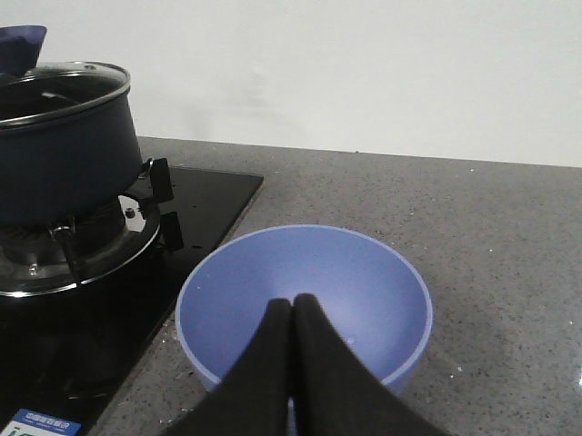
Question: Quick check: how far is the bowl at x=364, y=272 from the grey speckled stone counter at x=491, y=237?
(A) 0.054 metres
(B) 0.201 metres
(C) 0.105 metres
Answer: B

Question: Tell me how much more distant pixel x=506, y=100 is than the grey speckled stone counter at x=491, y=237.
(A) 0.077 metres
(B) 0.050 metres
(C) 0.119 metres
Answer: C

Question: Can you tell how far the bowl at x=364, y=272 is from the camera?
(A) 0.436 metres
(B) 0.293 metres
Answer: B

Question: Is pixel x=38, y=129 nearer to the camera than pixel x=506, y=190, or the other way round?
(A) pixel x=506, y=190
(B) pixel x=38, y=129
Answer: B

